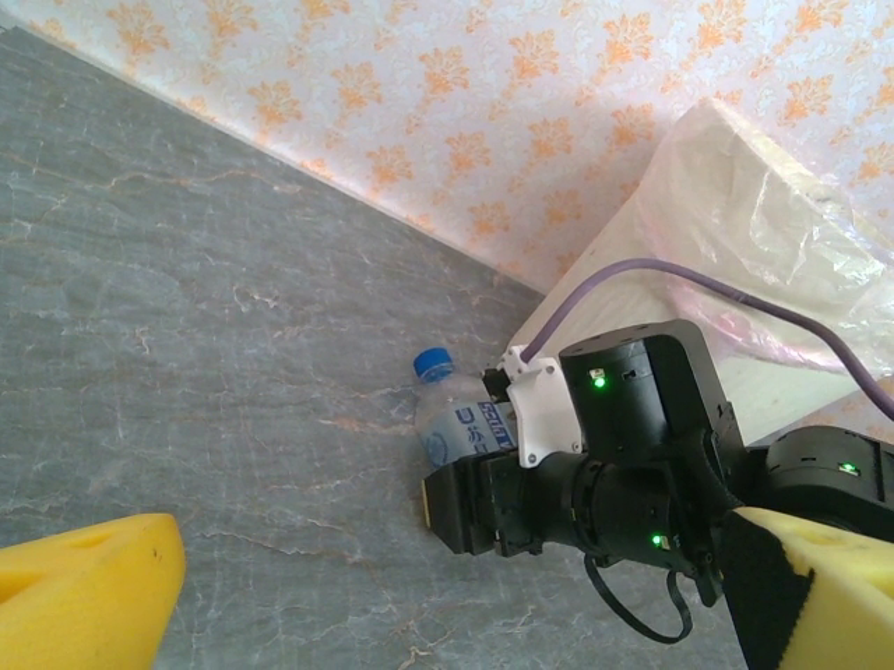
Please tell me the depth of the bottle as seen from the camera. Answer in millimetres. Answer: It's roughly 423 mm from the lens.
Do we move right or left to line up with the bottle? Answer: Looks like right.
